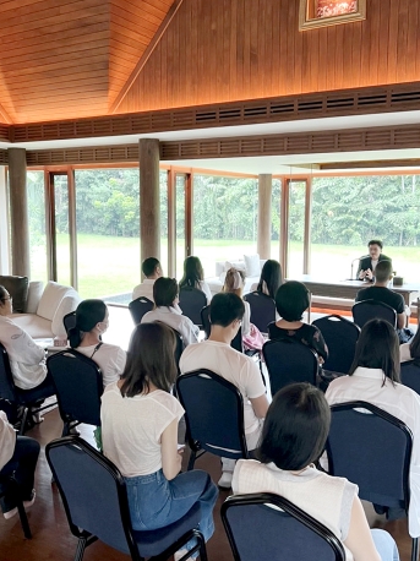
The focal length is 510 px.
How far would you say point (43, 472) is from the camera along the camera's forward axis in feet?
11.2

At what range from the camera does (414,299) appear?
289 inches

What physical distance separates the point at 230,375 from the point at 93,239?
7.64 meters

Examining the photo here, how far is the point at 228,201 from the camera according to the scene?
1072 centimetres

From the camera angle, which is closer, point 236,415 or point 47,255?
point 236,415

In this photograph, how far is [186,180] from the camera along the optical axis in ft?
31.7

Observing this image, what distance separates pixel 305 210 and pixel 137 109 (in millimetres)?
4740

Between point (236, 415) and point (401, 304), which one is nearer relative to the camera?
point (236, 415)

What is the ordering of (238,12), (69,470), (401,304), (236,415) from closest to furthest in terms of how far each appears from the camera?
1. (69,470)
2. (236,415)
3. (401,304)
4. (238,12)

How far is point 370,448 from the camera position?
2159 mm

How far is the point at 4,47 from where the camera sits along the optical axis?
674 centimetres

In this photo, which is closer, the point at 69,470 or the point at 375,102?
the point at 69,470

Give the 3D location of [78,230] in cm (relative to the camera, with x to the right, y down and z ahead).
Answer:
(-255, -97, 995)

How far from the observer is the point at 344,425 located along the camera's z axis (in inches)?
85.8

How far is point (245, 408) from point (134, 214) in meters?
6.96

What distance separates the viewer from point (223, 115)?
20.1 ft

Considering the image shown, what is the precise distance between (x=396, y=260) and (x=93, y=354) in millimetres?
7786

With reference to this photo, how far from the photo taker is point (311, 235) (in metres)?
10.4

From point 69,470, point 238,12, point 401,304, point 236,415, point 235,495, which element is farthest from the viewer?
point 238,12

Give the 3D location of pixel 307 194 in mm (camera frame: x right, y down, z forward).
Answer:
(2031, -1792, 10577)

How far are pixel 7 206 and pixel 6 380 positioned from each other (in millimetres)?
6902

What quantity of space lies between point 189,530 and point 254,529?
2.29ft

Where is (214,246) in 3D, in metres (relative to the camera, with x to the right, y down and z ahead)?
(0.10, -0.69, 10.43)
